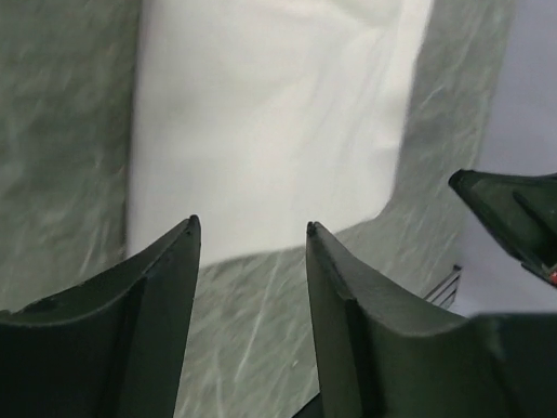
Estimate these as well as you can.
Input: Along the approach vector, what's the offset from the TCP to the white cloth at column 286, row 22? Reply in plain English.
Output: The forward distance from the fingertips along the gripper's axis to the white cloth at column 286, row 22 is 0.163 meters.
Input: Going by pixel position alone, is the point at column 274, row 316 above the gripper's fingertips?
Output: No.
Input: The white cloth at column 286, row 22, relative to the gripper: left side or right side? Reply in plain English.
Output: To grasp the white cloth at column 286, row 22, the jaws have to slide right.
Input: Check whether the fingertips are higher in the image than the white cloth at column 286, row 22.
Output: No.
